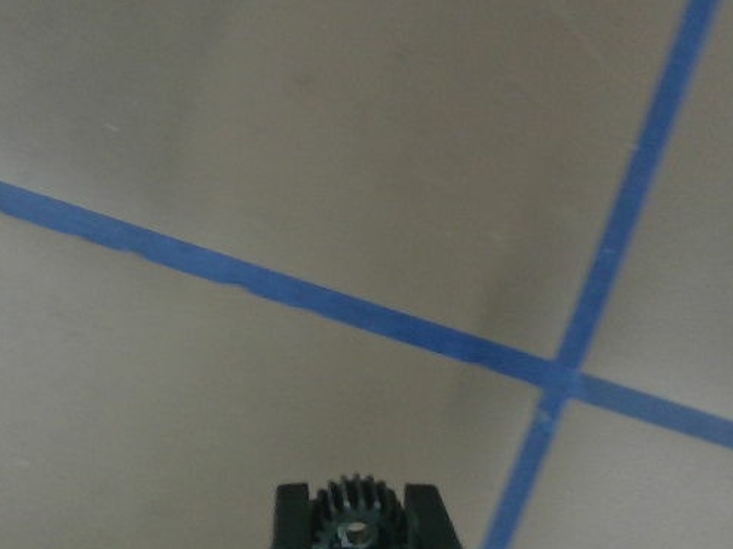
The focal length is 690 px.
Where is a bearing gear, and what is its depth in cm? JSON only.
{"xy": [356, 514], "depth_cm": 14.4}
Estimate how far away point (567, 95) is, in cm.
22.4
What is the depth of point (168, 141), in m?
0.22
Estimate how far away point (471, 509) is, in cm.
25.0
